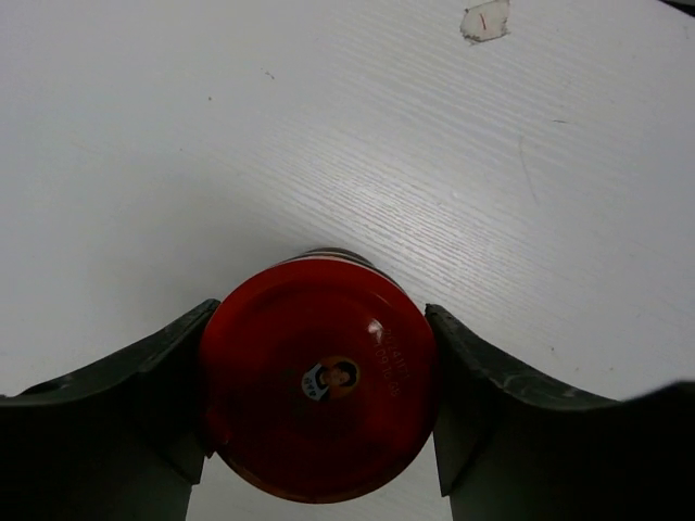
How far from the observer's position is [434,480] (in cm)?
10.1

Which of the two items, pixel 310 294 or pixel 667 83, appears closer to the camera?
pixel 310 294

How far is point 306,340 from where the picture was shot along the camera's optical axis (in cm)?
11.0

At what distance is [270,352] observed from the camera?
109mm

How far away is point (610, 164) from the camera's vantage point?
23.9 cm

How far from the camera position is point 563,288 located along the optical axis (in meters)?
0.243

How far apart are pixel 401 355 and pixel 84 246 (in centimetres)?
21.3

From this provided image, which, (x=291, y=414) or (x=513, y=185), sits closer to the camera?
(x=291, y=414)

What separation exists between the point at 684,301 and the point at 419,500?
0.193 metres

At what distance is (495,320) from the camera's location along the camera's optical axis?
0.245 metres

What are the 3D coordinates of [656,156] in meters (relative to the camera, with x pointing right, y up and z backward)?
(0.180, 0.061, -0.239)

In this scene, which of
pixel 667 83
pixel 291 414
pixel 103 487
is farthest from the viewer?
pixel 667 83

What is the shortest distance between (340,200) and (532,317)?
0.424ft

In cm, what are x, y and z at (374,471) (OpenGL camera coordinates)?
(0.9, -5.4, -11.1)

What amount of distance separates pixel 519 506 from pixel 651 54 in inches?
10.77

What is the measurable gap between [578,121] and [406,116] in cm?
9.7

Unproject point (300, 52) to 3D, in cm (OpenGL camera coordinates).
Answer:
(-2.2, 11.8, -23.6)

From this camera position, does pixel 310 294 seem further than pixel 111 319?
No

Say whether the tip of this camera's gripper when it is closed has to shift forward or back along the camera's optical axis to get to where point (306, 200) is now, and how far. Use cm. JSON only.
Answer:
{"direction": "forward", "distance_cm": 9.2}

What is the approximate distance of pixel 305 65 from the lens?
23.7 centimetres

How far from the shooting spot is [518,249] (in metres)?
0.242

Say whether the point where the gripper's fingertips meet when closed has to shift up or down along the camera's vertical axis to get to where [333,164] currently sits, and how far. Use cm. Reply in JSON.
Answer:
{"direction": "up", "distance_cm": 7.3}

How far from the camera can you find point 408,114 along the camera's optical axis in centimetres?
23.8

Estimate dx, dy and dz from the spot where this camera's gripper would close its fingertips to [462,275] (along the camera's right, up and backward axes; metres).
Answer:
(0.075, 0.011, -0.094)

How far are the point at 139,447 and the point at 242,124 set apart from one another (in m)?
0.201

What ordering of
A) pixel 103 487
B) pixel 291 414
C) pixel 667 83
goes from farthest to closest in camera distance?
pixel 667 83 > pixel 291 414 > pixel 103 487

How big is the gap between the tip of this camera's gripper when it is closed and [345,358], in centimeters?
4.1
